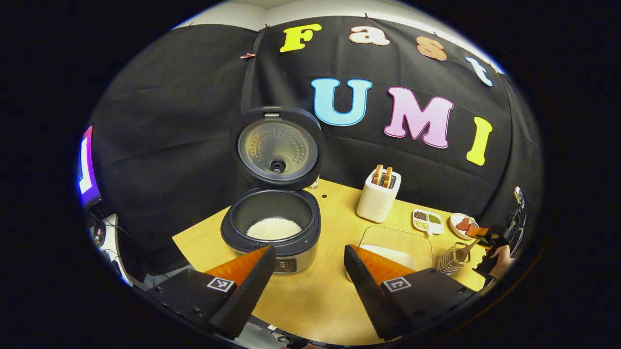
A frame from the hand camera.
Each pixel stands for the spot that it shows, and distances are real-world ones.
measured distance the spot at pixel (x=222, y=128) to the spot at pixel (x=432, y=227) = 123.9 centimetres
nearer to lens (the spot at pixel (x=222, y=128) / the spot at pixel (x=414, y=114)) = the spot at pixel (x=414, y=114)
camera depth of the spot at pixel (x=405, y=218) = 54.4 centimetres
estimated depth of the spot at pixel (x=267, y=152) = 38.0 centimetres
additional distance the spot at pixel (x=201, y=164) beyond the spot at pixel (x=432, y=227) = 29.0 centimetres
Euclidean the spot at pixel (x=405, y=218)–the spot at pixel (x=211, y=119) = 115.2 centimetres
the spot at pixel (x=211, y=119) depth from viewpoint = 71.6 centimetres
